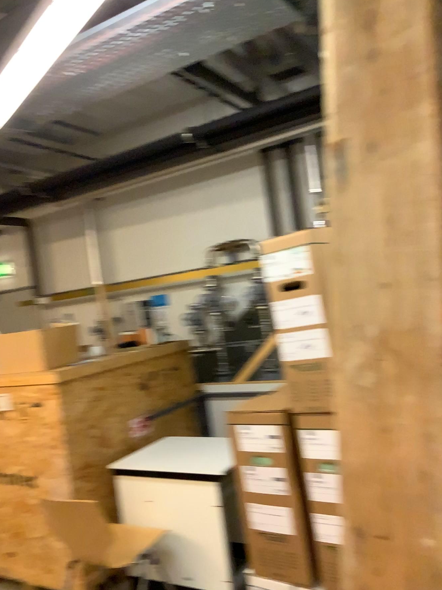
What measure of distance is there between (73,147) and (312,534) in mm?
3708

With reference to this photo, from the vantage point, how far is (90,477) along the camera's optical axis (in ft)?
10.6

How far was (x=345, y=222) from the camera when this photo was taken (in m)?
1.13

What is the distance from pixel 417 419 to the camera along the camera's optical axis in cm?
100

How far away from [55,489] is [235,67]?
2.75m

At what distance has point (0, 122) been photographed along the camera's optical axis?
2.95 m

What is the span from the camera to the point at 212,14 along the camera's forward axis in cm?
225

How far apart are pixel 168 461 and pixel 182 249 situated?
7.54ft

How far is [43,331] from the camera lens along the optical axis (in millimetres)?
3370

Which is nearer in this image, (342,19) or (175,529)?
(342,19)

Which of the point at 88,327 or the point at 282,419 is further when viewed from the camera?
the point at 88,327

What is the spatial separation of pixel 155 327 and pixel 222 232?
3.46ft

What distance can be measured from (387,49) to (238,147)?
296 cm

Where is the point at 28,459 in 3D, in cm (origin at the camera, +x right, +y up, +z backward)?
(-114, -98, -313)

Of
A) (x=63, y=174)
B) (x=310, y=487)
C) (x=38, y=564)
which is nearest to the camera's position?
(x=310, y=487)

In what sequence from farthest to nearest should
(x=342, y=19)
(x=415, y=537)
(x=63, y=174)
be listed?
(x=63, y=174), (x=342, y=19), (x=415, y=537)

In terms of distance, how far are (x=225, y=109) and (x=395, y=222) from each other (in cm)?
282

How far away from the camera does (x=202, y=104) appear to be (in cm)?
368

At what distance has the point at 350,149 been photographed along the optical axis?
3.66ft

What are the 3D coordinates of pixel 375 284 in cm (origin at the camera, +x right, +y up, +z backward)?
(32, 2, -109)

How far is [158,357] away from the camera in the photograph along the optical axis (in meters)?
3.75

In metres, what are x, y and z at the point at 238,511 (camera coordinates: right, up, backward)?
(0.08, -1.02, -2.49)

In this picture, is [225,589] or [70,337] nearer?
[225,589]
